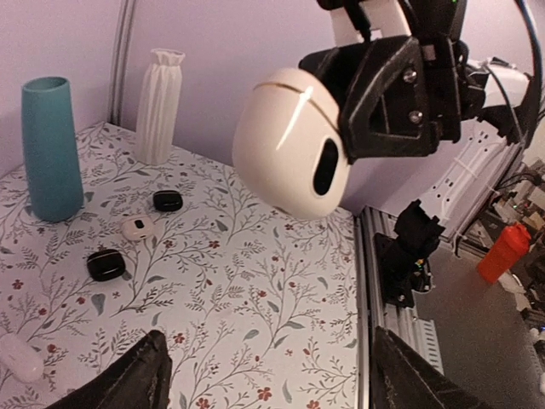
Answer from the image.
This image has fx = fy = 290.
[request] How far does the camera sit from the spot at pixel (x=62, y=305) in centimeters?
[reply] 28.7 cm
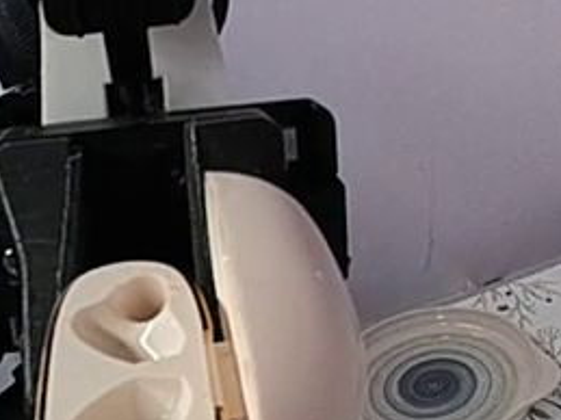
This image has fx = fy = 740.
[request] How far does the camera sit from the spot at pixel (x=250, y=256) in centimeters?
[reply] 9.6 cm
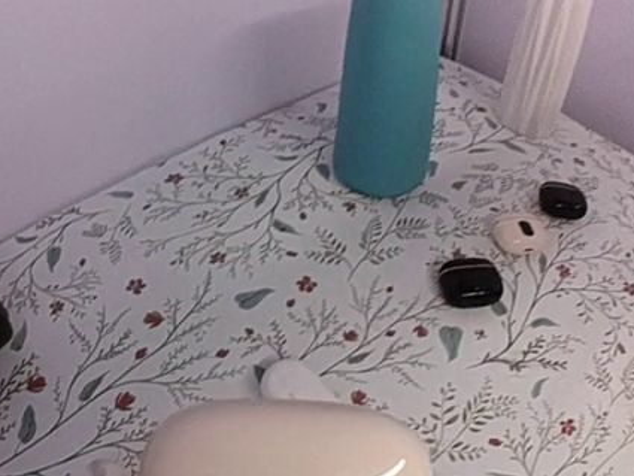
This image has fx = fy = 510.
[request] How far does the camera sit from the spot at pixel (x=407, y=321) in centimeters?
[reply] 39.3 cm
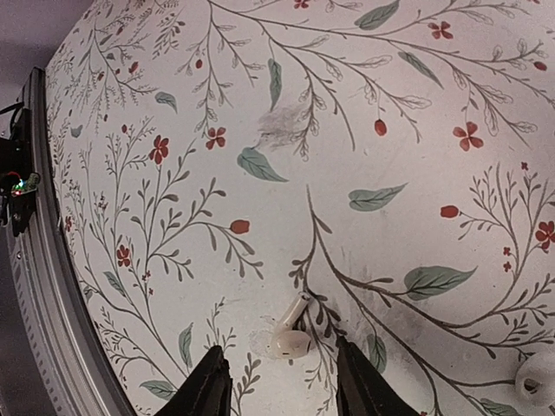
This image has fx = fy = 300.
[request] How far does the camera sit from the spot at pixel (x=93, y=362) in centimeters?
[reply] 19.5 cm
